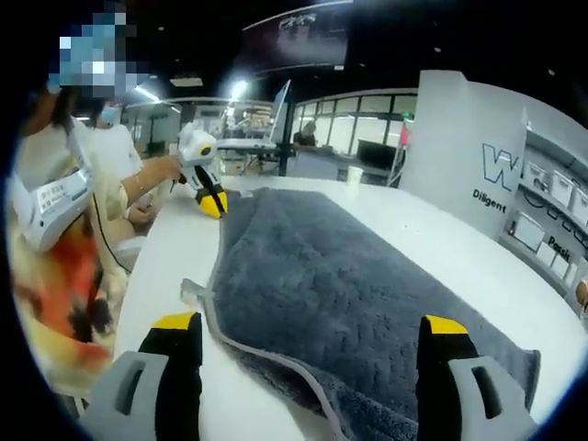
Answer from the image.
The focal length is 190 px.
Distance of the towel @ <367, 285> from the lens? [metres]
0.241 m
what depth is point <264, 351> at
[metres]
0.139 m
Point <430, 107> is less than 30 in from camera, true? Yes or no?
no
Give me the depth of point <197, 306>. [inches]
6.6 in
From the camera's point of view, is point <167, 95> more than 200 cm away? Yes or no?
yes
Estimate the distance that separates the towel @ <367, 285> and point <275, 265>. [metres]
0.126 m
